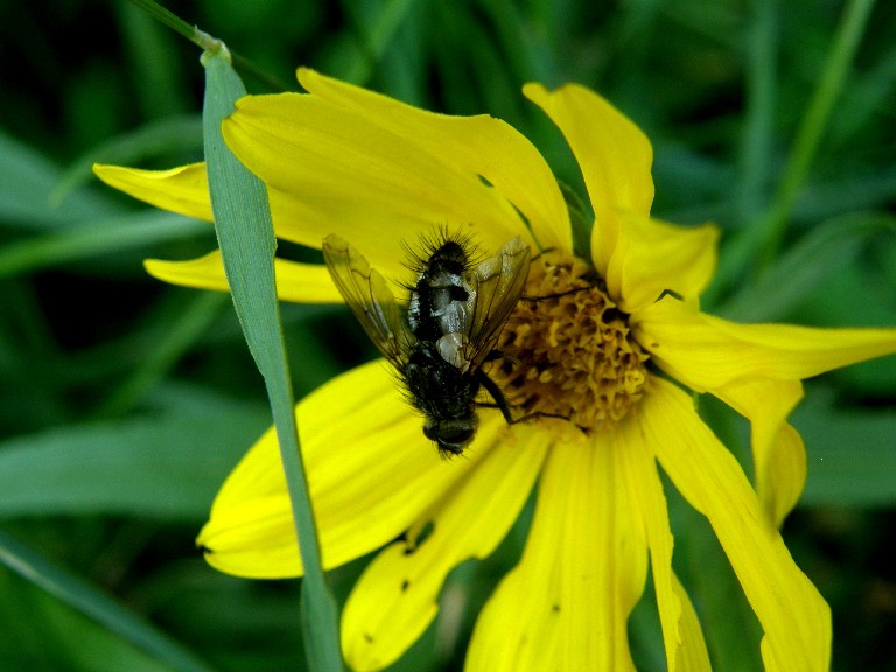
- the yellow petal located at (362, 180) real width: 0.007 m.
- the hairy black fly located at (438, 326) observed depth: 0.091 m.
